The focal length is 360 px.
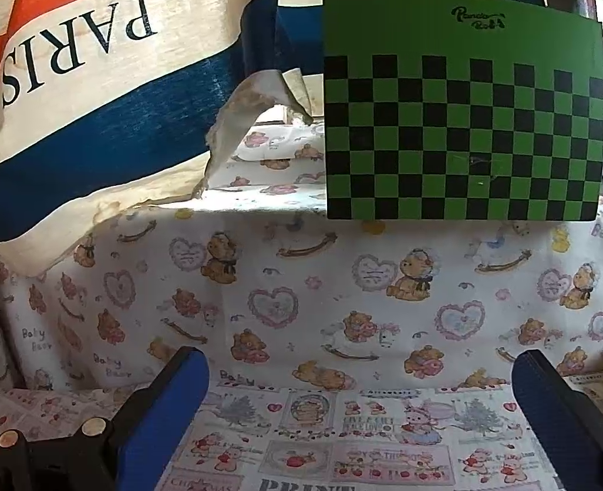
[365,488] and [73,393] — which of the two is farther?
[73,393]

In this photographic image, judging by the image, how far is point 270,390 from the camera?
0.886 ft

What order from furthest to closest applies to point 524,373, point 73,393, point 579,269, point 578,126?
point 73,393
point 579,269
point 578,126
point 524,373

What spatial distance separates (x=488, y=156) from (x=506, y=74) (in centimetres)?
4.9

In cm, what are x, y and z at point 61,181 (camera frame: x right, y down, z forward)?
(-17.3, -4.4, 21.2)

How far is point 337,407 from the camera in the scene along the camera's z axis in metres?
0.242

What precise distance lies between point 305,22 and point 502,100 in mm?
184

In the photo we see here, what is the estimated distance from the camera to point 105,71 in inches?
7.65

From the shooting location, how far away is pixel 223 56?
9.23 inches

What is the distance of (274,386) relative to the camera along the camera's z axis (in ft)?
0.899

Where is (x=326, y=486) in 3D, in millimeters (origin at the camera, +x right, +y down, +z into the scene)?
(9, 137, 173)

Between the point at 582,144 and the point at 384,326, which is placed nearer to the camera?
the point at 582,144

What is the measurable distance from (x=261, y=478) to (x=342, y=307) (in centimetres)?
12.6

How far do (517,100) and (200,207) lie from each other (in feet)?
0.706

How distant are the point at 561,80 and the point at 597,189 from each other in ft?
0.238

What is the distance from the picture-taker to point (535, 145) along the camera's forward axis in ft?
0.548

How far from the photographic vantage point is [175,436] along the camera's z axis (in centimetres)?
8.3

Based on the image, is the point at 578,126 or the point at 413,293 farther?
the point at 413,293

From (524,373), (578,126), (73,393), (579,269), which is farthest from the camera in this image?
(73,393)

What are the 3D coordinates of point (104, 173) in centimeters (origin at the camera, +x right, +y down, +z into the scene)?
(-14.1, -4.9, 22.4)

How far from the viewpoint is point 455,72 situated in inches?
6.43

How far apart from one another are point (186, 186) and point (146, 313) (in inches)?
4.28

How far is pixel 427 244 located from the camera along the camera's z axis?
0.219 meters
